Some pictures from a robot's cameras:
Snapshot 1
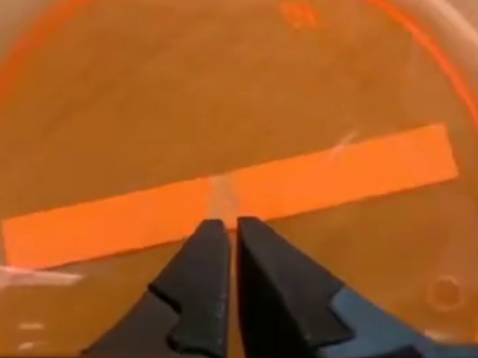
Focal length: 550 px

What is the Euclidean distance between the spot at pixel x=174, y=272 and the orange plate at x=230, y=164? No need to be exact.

7 centimetres.

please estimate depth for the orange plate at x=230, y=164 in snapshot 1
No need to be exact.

14 centimetres.

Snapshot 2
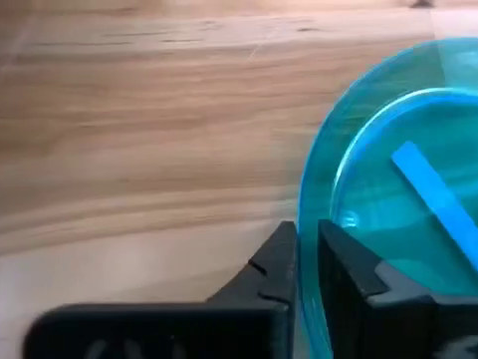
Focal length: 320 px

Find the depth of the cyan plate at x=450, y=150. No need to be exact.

13 centimetres.

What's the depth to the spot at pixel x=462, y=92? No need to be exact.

13 centimetres.

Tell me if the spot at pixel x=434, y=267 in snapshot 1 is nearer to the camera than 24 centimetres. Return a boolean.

True

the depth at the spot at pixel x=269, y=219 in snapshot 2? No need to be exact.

11 centimetres.

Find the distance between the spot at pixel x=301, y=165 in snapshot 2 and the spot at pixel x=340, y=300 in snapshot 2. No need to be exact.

5 centimetres.

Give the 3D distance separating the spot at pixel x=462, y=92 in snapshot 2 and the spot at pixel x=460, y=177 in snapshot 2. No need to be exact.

4 centimetres.

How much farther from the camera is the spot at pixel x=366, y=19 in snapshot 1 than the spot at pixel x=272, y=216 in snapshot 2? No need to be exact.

4 centimetres.

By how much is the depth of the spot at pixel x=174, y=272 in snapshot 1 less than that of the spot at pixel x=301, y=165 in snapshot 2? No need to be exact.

3 centimetres.

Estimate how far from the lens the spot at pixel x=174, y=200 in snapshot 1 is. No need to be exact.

14 centimetres.

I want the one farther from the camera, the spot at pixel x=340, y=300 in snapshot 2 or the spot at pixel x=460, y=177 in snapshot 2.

The spot at pixel x=460, y=177 in snapshot 2.

